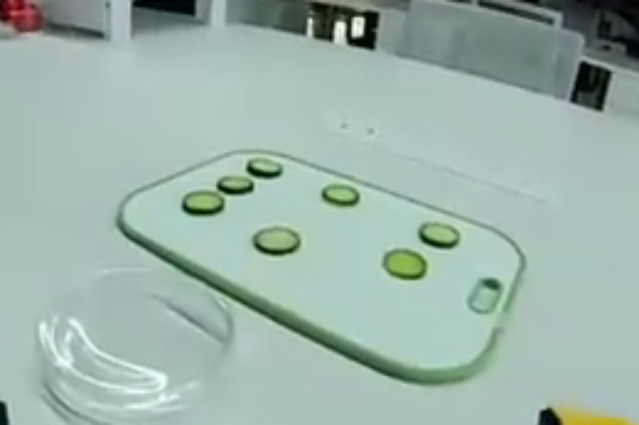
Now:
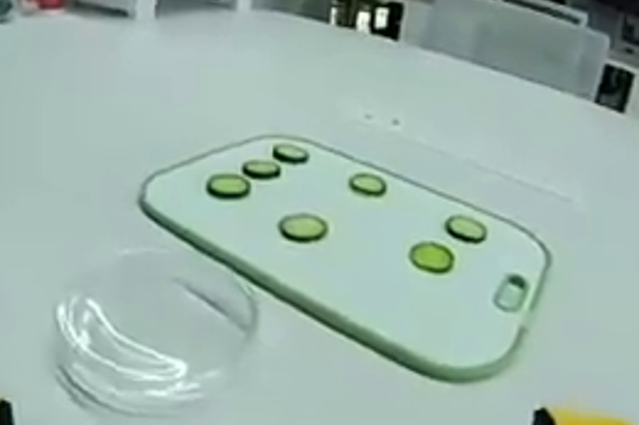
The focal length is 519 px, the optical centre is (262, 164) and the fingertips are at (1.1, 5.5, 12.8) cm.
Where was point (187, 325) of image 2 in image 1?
[166, 340]
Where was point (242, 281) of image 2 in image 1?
[217, 295]
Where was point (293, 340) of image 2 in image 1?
[269, 350]
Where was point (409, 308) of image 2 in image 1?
[382, 314]
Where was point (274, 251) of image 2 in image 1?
[248, 265]
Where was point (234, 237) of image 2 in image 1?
[209, 252]
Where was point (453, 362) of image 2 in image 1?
[425, 365]
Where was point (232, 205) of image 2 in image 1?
[206, 221]
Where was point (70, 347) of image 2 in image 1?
[53, 365]
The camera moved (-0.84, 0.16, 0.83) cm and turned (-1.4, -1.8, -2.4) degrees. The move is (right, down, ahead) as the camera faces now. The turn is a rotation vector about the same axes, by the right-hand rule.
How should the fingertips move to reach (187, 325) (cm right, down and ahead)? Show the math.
Match in image 1: (166, 340)
Lens distortion: too large to triangulate
Estimated depth ≈ 27.0 cm
Right of the camera ≈ -4.1 cm
Down from the camera ≈ 8.8 cm
From the fingertips = (right, down, depth) − fingertips = (-4.1, 8.8, 27.0) − (1.1, 5.5, 12.8) = (-5.2, 3.3, 14.2) cm
Is that point where the fingertips would close? no
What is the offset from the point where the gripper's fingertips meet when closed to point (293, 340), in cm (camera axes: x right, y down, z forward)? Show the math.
Match in image 1: (269, 350)
Lens distortion: too large to triangulate
Estimated depth ≈ 26.9 cm
Right of the camera ≈ 1.7 cm
Down from the camera ≈ 9.5 cm
From the fingertips = (right, down, depth) − fingertips = (1.7, 9.5, 26.9) − (1.1, 5.5, 12.8) = (0.6, 4.0, 14.1) cm
Is that point where the fingertips would close? no
